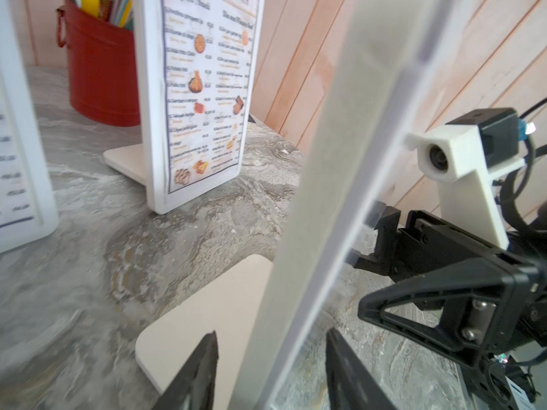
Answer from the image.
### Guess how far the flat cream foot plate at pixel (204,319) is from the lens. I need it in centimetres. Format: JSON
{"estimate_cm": 19.4}

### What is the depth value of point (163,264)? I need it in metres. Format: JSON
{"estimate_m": 0.212}

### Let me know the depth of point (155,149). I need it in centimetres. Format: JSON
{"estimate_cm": 21.1}

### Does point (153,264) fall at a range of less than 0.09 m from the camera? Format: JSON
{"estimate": false}

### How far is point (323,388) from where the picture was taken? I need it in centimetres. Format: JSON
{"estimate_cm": 19.9}

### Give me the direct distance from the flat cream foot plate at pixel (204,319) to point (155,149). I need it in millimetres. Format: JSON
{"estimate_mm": 149}

